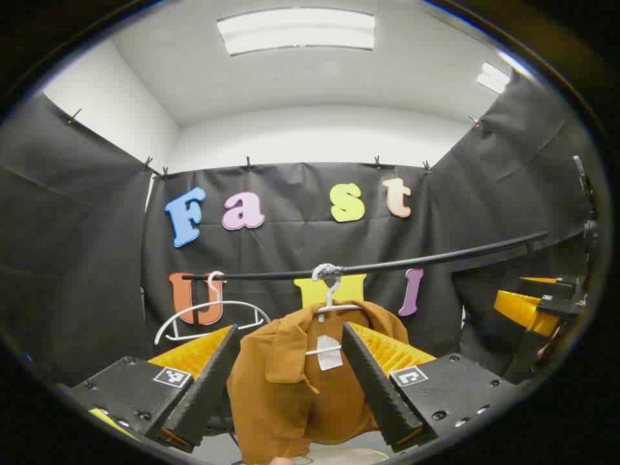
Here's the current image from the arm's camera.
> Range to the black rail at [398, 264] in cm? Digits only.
31
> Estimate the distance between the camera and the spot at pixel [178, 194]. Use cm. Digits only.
103
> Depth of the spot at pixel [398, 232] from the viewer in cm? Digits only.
96
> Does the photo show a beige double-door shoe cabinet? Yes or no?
no
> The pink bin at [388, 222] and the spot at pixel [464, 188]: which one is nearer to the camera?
not visible
